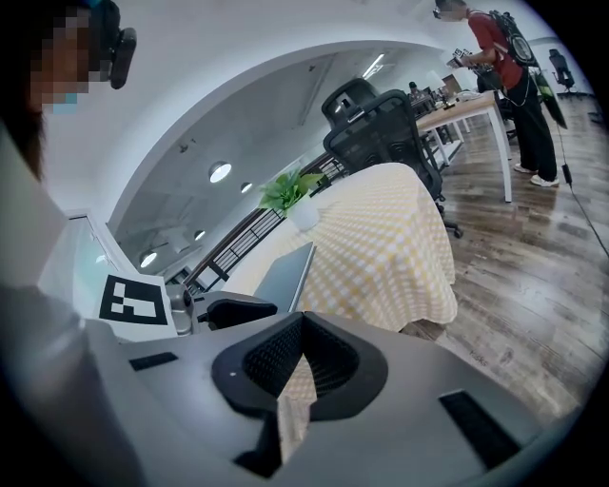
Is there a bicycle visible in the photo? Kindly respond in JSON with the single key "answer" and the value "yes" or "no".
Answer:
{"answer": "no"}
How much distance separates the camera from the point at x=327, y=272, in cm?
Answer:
about 22.7 centimetres
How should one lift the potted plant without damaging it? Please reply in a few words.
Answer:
By the pot, keeping it upright.
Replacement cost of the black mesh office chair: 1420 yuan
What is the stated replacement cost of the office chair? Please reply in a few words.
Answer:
1420 yuan
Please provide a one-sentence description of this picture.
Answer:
A tilted wide-angle view over a gripper shows a bright indoor workspace with a table under a yellow and white checked cloth, and a person in a red top standing in the background.
